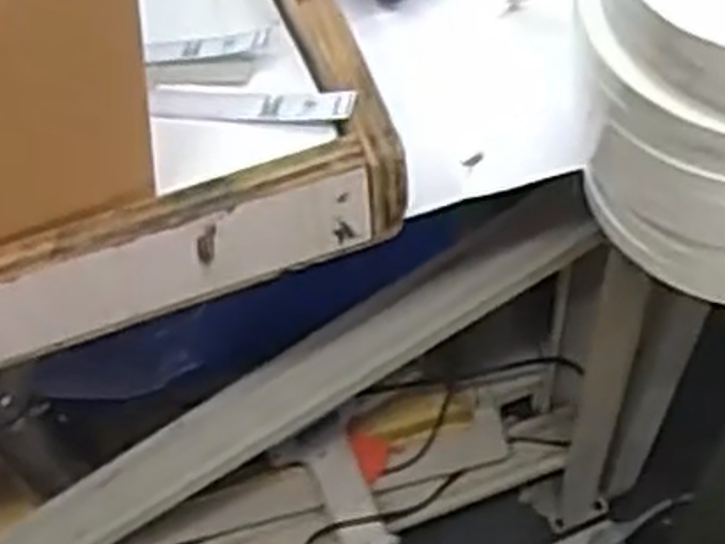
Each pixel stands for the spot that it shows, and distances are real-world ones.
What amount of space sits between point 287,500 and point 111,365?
0.900 ft

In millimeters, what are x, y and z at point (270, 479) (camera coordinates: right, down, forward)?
(-82, 184, 1039)

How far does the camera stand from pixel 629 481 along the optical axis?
1.223m

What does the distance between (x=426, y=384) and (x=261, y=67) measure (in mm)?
548

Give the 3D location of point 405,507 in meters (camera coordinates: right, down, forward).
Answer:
(0.039, 0.209, 1.033)

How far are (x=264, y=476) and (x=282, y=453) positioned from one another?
2.5 centimetres

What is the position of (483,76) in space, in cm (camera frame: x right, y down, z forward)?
(6.4, -10.4, 61.0)

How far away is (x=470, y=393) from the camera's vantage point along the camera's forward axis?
3.495 ft

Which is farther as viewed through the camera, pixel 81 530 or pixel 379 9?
pixel 81 530

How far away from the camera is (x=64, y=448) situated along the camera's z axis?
0.957 metres

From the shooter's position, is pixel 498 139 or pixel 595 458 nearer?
pixel 498 139

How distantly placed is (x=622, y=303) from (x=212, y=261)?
1.283ft

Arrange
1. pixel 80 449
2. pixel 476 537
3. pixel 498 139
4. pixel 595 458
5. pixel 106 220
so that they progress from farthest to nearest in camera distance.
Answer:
1. pixel 476 537
2. pixel 595 458
3. pixel 80 449
4. pixel 498 139
5. pixel 106 220

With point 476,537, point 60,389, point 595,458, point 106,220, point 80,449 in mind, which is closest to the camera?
point 106,220

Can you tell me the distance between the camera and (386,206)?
53.1 cm

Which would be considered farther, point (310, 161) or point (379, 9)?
point (379, 9)

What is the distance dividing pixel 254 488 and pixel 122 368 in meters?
0.258

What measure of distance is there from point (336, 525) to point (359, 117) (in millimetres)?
571

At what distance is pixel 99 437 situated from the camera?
3.075ft

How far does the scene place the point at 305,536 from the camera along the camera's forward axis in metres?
1.031

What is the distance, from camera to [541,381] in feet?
3.573

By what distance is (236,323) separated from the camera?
847mm

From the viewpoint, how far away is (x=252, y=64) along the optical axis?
56.1cm
